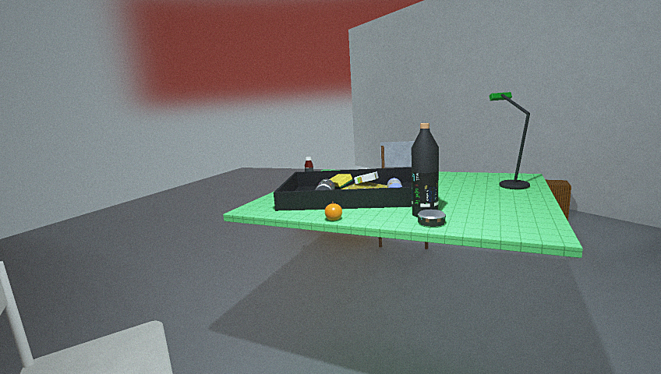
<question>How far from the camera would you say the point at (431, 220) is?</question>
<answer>1.07 m</answer>
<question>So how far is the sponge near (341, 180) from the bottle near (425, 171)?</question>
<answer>0.45 m</answer>
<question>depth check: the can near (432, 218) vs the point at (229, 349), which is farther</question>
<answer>the point at (229, 349)</answer>
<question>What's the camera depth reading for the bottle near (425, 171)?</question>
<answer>1.13 m</answer>
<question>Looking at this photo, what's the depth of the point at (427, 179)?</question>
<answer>1.14 m</answer>
